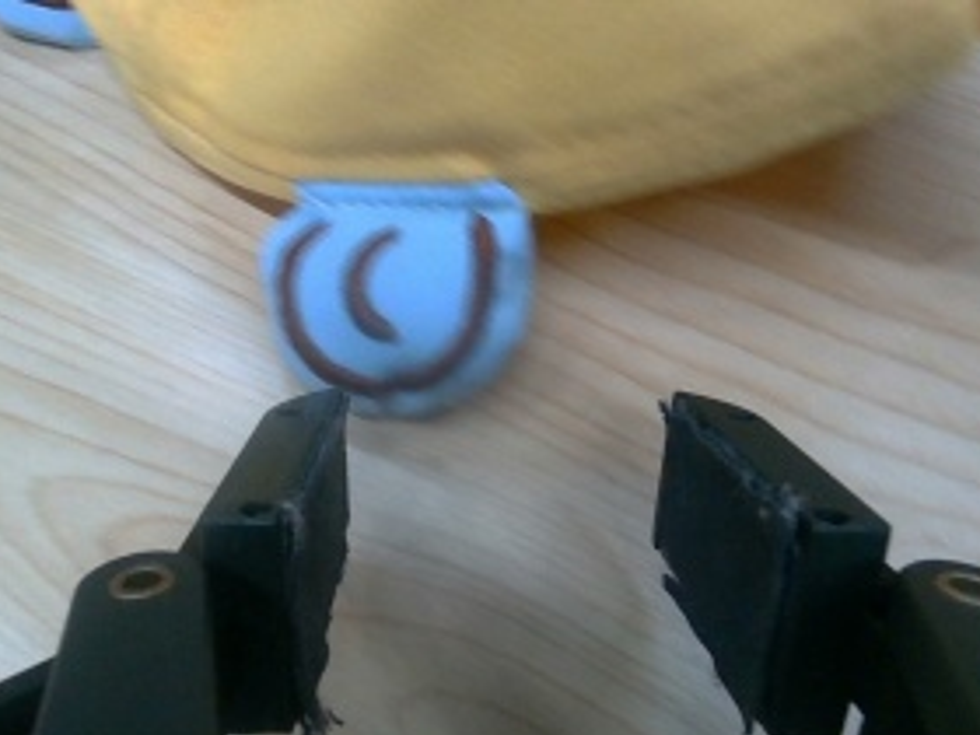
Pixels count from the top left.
Is the blue ear at <397, 260> small enough across to fit a 90 millimeters opening? Write 1 for yes and 0 for no.
1
Guess how far the blue ear at <397, 260> is from the lens.
116 millimeters
